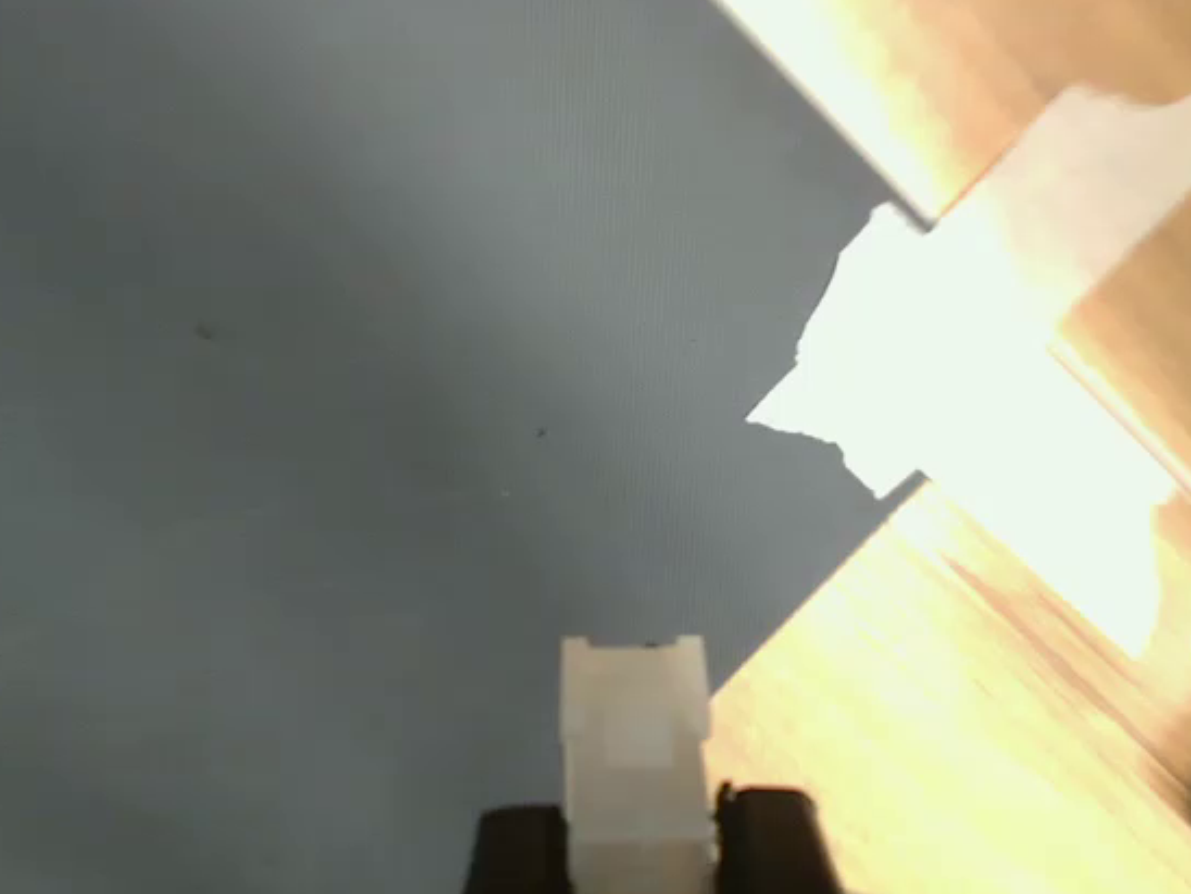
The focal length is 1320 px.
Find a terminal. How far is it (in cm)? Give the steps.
Pixel: (635, 751)
Edges: (563, 777), (704, 773)
Apparent size = √((704 - 563)² + (777 - 773)²) = 141 px
True size ≈ 1.1 cm
Distance = focal length × true size / apparent size = 1320 × 1.1 / 141 = 10.3 cm
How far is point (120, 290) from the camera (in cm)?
21.8
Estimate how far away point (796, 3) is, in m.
0.22
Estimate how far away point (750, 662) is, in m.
0.25
